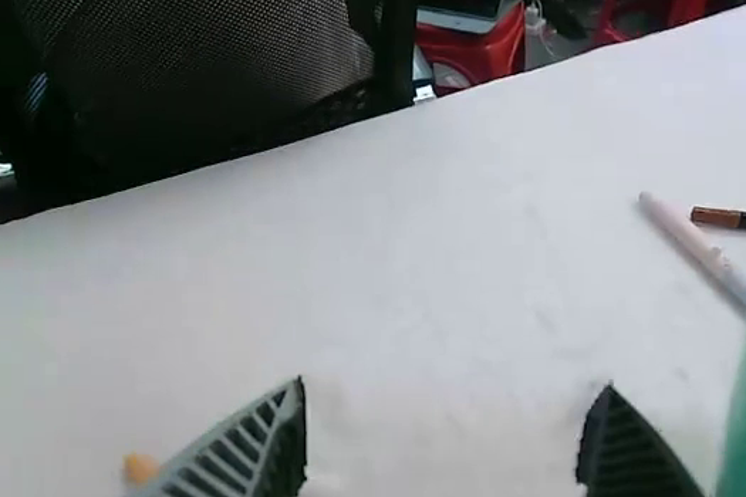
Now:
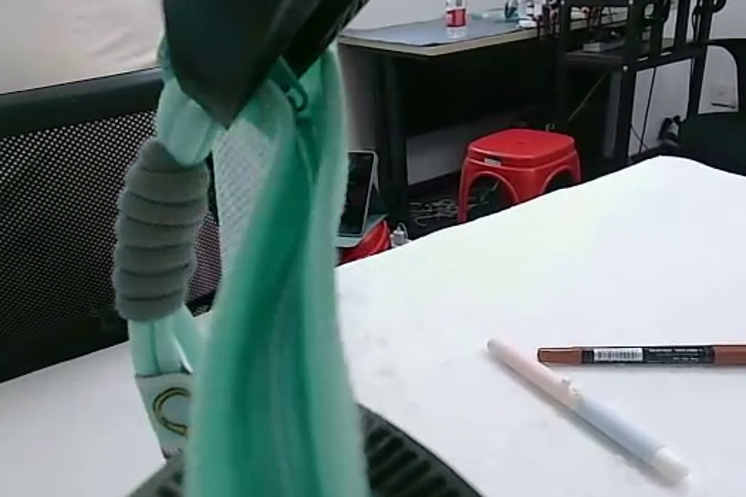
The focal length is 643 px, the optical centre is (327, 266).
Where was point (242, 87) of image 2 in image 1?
moved
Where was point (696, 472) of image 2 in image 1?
out of view
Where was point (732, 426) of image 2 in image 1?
out of view
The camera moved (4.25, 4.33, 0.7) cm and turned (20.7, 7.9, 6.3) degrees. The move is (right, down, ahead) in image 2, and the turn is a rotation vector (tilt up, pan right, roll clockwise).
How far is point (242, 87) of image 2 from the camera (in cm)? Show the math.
Match in image 1: it moved, so can't triangulate
Estimated depth ≈ 9.7 cm
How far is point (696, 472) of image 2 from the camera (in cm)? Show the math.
Match in image 1: out of view, so can't triangulate
Estimated depth ≈ 35.8 cm
